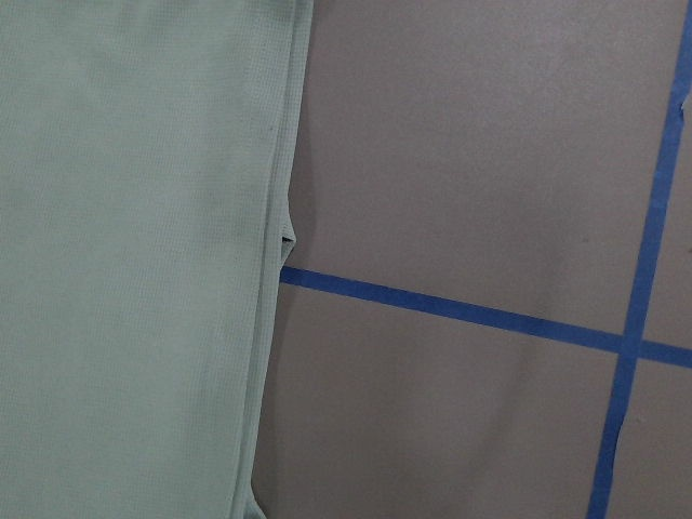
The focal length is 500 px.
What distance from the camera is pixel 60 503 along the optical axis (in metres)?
0.288

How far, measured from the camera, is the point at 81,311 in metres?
0.290

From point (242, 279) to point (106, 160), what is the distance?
11.0cm

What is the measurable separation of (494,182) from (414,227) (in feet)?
0.168

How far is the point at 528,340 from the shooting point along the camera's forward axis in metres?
0.275

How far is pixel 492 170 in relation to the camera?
0.281 meters

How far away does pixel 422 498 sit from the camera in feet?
0.903

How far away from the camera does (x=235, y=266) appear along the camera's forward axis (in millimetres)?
282

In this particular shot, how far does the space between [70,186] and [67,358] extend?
0.101 m

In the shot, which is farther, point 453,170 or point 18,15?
point 18,15

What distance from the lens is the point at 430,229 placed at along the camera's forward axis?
0.282m

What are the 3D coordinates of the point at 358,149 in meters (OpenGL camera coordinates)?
(0.006, 0.062, -0.287)

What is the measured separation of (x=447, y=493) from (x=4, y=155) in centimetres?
32.6

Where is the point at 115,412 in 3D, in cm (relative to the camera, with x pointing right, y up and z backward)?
(-13.3, -8.8, -28.6)

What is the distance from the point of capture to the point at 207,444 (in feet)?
0.927

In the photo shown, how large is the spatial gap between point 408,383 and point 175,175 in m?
0.180

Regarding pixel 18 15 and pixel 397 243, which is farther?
pixel 18 15

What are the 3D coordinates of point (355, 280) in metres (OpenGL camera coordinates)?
(0.004, -0.013, -0.283)

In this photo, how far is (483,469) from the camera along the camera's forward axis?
0.273 metres

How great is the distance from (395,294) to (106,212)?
17.5cm

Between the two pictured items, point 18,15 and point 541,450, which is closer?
point 541,450
